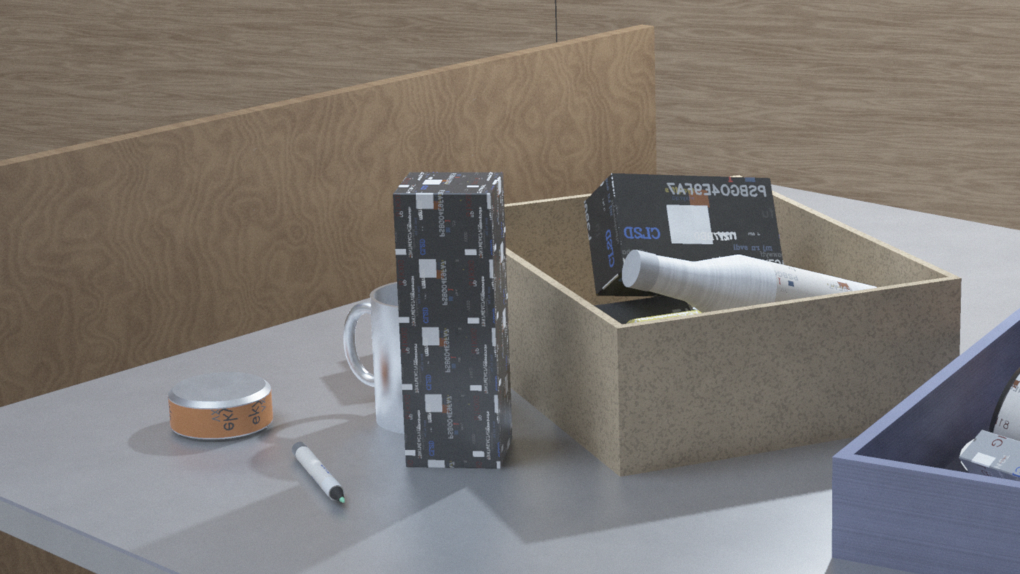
The z-distance from the camera to the marker at x=318, y=472 is 1.77 m.
The z-distance from the camera to the box at x=453, y=318 is 1.77 m.
The z-distance from the camera to the can at x=220, y=406 is 1.87 m.
